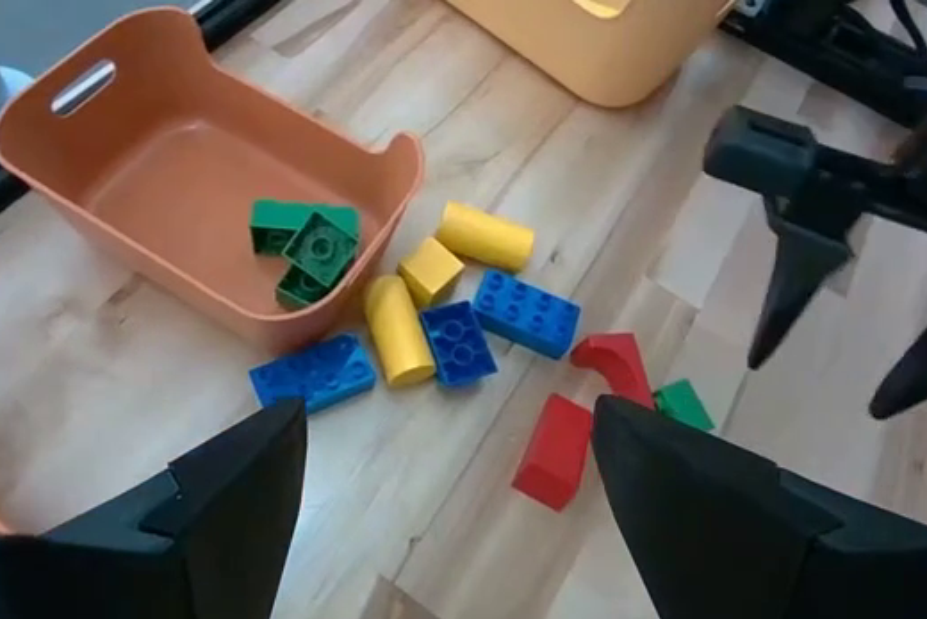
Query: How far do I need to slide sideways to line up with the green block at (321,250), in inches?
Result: 2.1 in to the left, roughly.
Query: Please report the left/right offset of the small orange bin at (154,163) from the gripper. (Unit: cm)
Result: I'd say 17.4 cm to the left.
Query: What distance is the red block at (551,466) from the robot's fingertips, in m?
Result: Something like 0.222 m.
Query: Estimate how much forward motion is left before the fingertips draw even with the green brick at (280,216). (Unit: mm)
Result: 250 mm forward.
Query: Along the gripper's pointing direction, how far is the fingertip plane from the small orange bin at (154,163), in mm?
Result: It's 305 mm.
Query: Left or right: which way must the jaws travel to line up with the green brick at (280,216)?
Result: The green brick at (280,216)? left.
